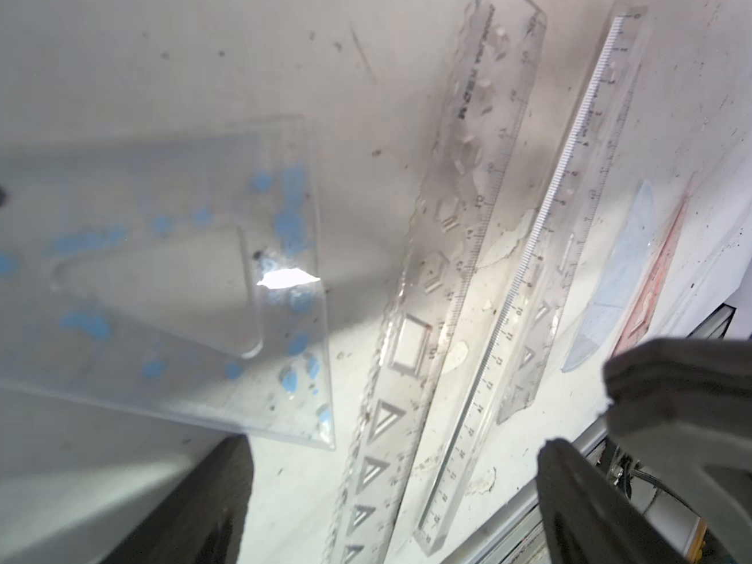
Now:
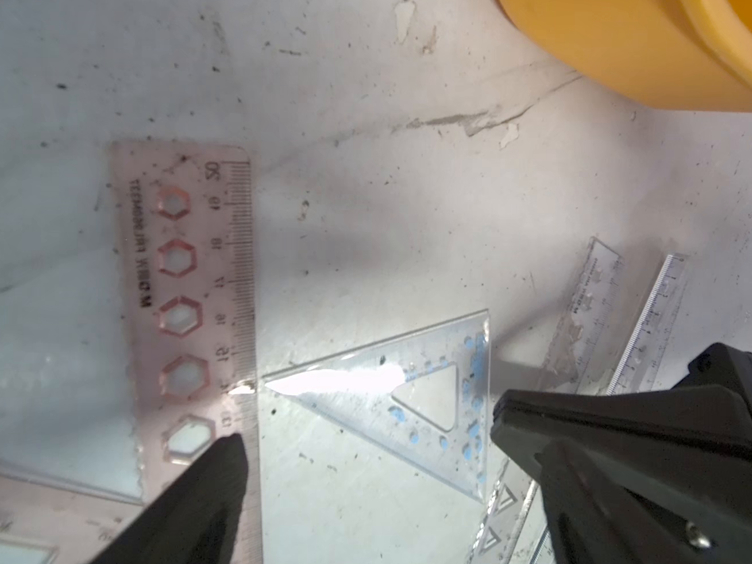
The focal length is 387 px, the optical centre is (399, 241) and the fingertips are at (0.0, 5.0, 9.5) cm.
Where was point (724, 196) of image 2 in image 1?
out of view
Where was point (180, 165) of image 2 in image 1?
out of view
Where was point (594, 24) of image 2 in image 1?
out of view
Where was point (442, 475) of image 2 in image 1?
[247, 420]
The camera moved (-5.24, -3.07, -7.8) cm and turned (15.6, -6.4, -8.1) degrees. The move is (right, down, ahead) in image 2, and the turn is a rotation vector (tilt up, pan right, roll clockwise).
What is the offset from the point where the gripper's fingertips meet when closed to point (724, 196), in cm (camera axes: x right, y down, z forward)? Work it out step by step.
Same point in image 1: out of view, so can't triangulate
Estimated depth ≈ 23.8 cm
Right of the camera ≈ 20.0 cm
Down from the camera ≈ -2.6 cm
Offset = (right, down, depth) - fingertips = (20.0, -2.6, 23.8) - (0.0, 5.0, 9.5) = (20.0, -7.6, 14.3) cm
Would the fingertips close on that exact spot? no
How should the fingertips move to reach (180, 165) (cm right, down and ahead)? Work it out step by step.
Same point in image 1: out of view, so can't triangulate
Estimated depth ≈ 9.6 cm
Right of the camera = (x - centre x) × depth / focal length = (180 - 399) × 9.6 / 387 = -5.4 cm
Down from the camera = (y - centre y) × depth / focal length = (165 - 241) × 9.6 / 387 = -1.9 cm
Offset = (right, down, depth) - fingertips = (-5.4, -1.9, 9.6) - (0.0, 5.0, 9.5) = (-5.4, -6.9, 0.1) cm
Would the fingertips close on that exact spot? no
